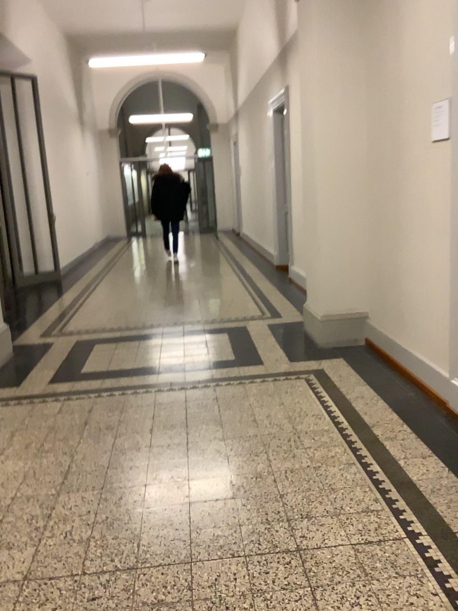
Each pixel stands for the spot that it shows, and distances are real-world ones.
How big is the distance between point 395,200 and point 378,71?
0.96 meters

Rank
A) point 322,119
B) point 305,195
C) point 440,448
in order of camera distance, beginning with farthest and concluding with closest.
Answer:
1. point 305,195
2. point 322,119
3. point 440,448

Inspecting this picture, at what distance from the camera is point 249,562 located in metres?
2.13

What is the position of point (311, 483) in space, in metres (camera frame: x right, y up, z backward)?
(0.37, -0.81, -2.64)

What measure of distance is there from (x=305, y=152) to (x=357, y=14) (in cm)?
108

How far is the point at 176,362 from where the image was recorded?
4.41 metres

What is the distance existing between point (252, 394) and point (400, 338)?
1.13 meters

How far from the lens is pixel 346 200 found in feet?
14.6

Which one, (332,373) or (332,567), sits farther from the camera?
(332,373)

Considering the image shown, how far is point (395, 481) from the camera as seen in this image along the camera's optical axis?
8.50 feet

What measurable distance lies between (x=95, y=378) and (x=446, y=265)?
2.53 metres

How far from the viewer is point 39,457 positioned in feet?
10.1

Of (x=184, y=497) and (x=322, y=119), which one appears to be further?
(x=322, y=119)

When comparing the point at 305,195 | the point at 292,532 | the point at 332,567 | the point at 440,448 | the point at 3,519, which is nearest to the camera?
the point at 332,567

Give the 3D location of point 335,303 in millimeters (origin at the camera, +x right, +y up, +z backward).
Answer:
(862, 20, -4643)

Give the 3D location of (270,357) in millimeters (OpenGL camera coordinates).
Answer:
(313, -385, -4310)

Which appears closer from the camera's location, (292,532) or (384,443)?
(292,532)

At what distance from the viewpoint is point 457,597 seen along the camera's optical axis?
188 cm

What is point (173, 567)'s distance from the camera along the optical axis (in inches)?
83.8

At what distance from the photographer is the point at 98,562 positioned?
219 centimetres

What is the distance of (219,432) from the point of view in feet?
10.7

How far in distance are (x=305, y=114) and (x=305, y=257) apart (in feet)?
3.85

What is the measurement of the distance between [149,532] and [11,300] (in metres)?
3.18
